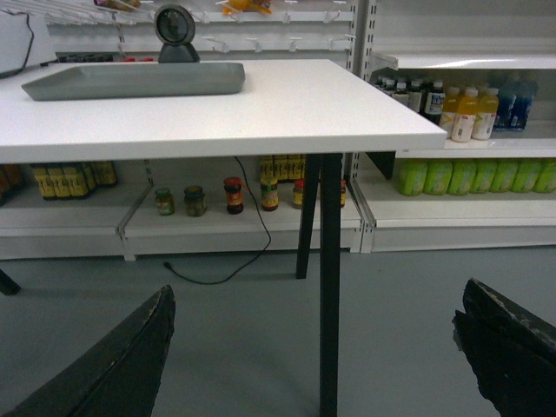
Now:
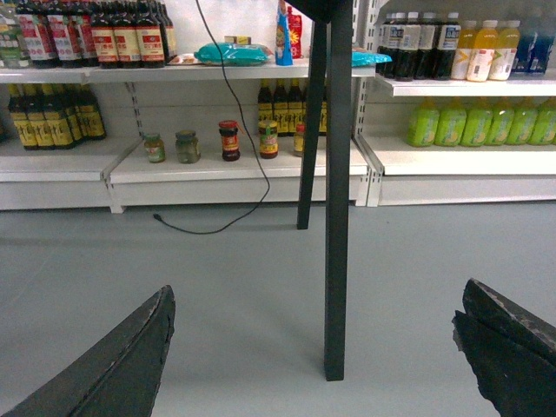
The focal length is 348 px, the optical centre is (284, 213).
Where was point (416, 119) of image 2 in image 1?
[406, 171]
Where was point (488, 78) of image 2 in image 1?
[471, 137]
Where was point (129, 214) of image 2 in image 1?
[142, 262]
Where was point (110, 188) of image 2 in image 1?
[124, 239]
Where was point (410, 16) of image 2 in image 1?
[399, 86]
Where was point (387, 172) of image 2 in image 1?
[378, 225]
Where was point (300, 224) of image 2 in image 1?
[298, 273]
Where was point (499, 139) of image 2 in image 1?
[483, 188]
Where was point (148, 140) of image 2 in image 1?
[160, 196]
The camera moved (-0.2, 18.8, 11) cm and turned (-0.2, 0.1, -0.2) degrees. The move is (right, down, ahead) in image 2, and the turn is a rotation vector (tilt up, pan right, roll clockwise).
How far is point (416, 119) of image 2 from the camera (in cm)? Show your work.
In image 1: (406, 171)
Lens distortion: small
Corrected for the turn = (406, 171) rotated by (0.2, -0.1, 0.2) degrees = (406, 170)
Parallax in y = 170 - 119 = 51 px
Pixels from centre = 170 - 213 = -43 px
Depth = (focal length · move down - pixels from centre · move ahead) / parallax = (348 · 18.8 - (-43) · 11) / 51 = (6542.4 - (-473)) / 51 = 7015.4 / 51 = 137.6 cm
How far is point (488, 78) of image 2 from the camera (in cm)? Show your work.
In image 1: (471, 137)
Lens distortion: small
Corrected for the turn = (471, 137) rotated by (0.2, -0.1, 0.2) degrees = (471, 136)
Parallax in y = 136 - 78 = 58 px
Pixels from centre = 136 - 213 = -77 px
Depth = (focal length · move down - pixels from centre · move ahead) / parallax = (348 · 18.8 - (-77) · 11) / 58 = (6542.4 - (-847)) / 58 = 7389.4 / 58 = 127.4 cm
